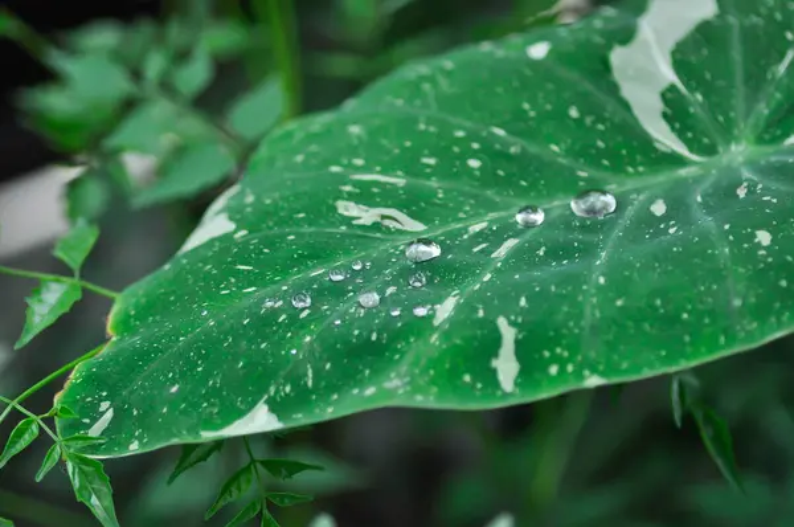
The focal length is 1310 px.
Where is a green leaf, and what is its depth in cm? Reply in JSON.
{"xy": [158, 130], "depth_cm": 30.2}
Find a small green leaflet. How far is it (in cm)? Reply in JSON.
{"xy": [188, 174], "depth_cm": 28.9}
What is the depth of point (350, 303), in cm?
18.6
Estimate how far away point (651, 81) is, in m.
0.23
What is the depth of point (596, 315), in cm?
17.7
